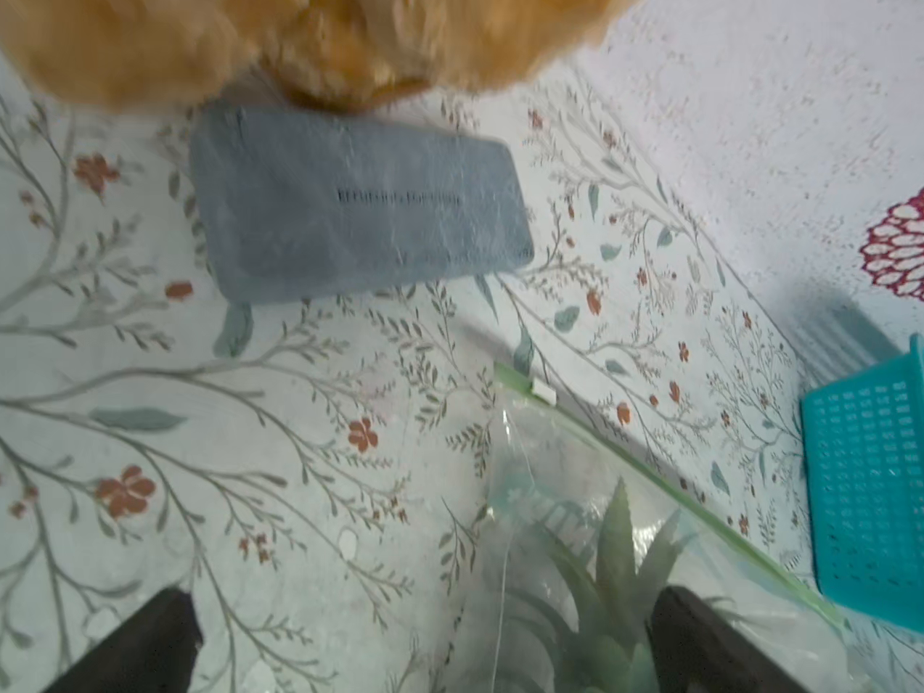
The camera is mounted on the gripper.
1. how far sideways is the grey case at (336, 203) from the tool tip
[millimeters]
left by 40
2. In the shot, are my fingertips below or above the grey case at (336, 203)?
below
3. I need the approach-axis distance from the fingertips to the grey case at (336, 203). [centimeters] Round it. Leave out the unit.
14
